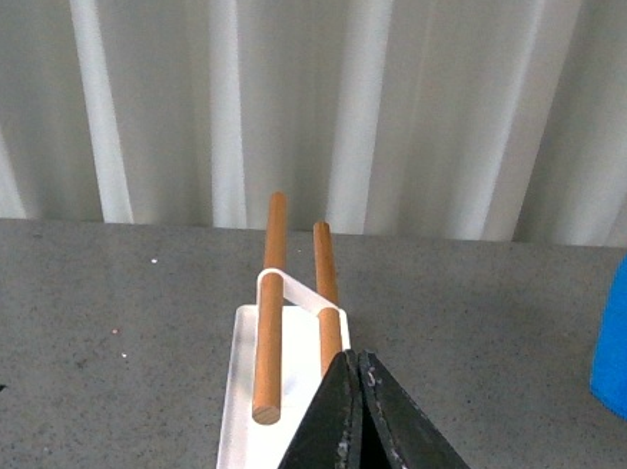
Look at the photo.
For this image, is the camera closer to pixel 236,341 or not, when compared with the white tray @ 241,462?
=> no
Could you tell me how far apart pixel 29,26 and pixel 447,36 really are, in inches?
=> Around 18 inches, point to point.
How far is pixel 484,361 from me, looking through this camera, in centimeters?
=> About 53 centimeters.
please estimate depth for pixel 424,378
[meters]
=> Around 0.50 meters.
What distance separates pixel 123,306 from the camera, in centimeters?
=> Around 56 centimeters.
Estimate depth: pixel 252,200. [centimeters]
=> Maybe 70 centimeters.
